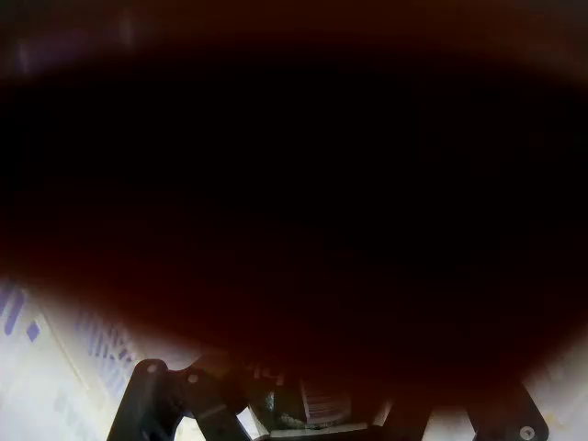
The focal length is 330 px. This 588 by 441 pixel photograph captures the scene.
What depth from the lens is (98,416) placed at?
176mm
